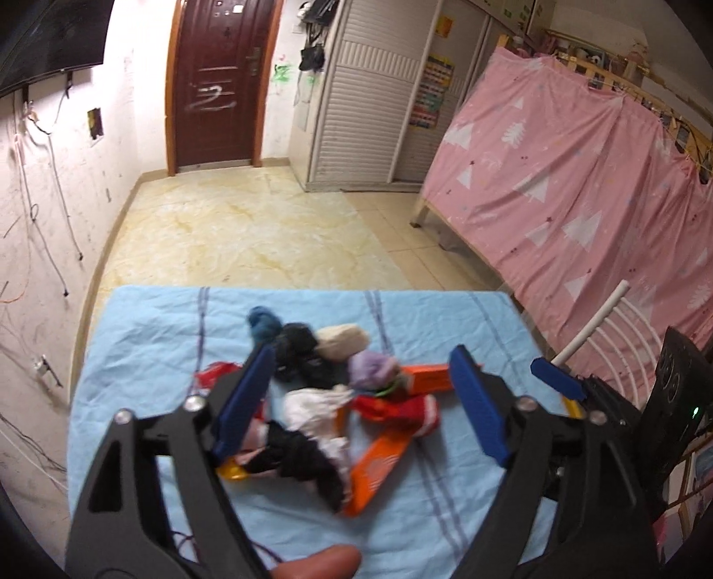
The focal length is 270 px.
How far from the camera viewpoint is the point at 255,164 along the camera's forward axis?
7.418 ft

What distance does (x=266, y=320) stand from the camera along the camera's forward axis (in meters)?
0.254

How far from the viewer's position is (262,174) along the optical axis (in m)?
2.182

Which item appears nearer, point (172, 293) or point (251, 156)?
point (172, 293)

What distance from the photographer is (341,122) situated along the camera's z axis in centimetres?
177.1

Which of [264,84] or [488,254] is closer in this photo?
[488,254]

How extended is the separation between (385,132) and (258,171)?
116.1cm

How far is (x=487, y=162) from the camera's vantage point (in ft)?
4.588

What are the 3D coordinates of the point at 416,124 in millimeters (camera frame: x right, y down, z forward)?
(483, -1352, 2058)

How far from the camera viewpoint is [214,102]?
169.8cm

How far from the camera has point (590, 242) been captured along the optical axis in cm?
97.4

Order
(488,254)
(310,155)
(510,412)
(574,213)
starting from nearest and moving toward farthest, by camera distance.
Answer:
1. (510,412)
2. (574,213)
3. (488,254)
4. (310,155)

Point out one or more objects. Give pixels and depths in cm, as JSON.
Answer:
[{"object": "white rail", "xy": [593, 325], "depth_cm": 50.8}]

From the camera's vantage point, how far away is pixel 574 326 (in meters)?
1.041

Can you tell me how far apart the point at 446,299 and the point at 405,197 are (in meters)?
2.220

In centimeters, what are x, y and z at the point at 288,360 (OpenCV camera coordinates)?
(-6.2, 6.7, 22.4)

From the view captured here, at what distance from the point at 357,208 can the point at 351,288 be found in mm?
856

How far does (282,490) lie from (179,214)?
6.340 feet
